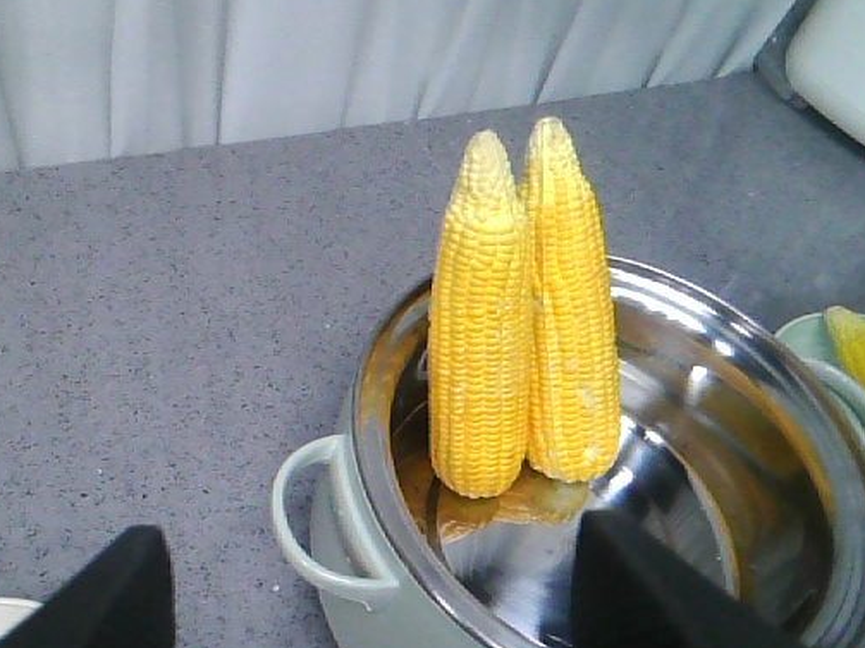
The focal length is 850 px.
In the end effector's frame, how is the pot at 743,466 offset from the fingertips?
Right: 191 mm / down: 135 mm / forward: 273 mm.

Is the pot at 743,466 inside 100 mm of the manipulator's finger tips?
No.

